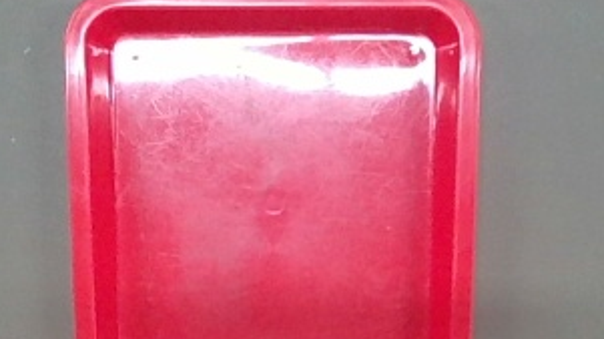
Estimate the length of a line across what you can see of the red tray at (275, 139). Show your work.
Physical span ≈ 26.2 cm
Edge pixels: (73, 238), (472, 238)
Apparent span = 472 - 73 = 399 px
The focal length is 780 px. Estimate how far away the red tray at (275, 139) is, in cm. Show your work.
Depth = focal length × physical span / apparent span = 780 × 26.2 / 399 = 51.2 cm
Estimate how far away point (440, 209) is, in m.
0.52
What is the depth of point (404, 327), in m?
0.54
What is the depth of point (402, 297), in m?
0.54
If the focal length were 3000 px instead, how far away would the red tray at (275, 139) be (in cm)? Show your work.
Depth = focal length × physical span / apparent span = 3000 × 26.2 / 399 = 197.0 cm
